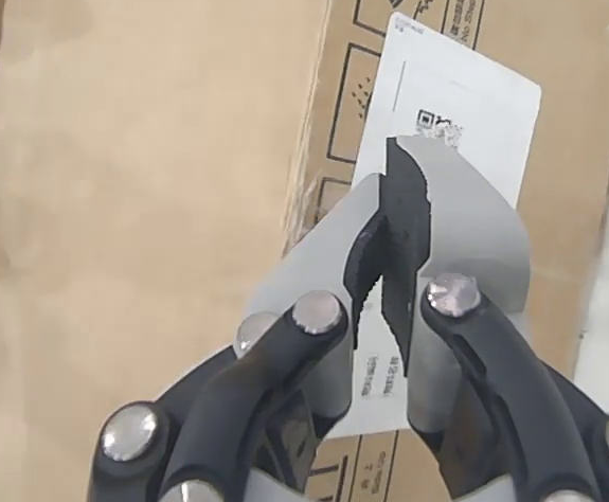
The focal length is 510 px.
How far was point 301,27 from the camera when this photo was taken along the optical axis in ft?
0.424

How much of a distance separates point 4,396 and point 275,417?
161mm

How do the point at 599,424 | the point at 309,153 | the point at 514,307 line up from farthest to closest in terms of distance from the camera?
the point at 309,153 → the point at 514,307 → the point at 599,424

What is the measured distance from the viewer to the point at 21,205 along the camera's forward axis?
188mm

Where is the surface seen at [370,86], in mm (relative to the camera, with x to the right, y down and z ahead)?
(17, -46, 137)

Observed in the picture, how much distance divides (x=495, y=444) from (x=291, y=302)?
0.041 meters

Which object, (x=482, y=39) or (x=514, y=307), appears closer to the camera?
(x=514, y=307)

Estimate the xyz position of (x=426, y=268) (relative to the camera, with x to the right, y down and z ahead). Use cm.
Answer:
(2.1, 0.3, 9.0)

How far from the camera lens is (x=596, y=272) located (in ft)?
0.675

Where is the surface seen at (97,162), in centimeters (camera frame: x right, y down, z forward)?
(-6.5, -2.8, 16.9)

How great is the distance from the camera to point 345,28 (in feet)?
0.420

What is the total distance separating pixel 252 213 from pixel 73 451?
0.104 m

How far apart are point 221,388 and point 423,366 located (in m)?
0.032

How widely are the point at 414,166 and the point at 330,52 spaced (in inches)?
1.83

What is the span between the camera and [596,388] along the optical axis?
0.203 meters

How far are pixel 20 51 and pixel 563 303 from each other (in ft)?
0.740

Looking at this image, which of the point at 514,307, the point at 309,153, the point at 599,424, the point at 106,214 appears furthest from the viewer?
the point at 106,214

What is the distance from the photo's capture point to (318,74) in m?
0.129

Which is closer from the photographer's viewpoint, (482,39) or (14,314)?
(482,39)

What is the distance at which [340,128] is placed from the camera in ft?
0.446

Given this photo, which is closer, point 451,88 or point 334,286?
point 334,286

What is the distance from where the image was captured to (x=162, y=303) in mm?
161

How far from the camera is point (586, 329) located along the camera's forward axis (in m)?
0.209
